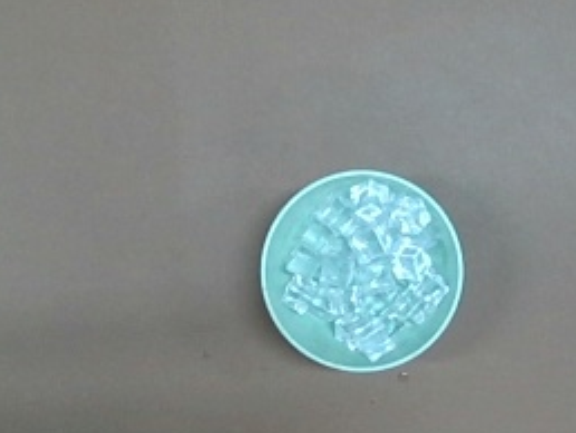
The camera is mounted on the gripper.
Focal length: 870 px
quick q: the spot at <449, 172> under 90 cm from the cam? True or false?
True.
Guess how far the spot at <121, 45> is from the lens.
The spot at <121, 45> is at a depth of 63.3 cm.
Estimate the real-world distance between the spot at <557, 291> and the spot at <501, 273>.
A string stretched from the spot at <557, 291> to the spot at <501, 273> would measure 4.3 cm.
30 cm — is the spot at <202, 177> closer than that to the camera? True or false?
False.
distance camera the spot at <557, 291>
From the viewpoint of this photo, the spot at <557, 291> is 61.3 cm away.
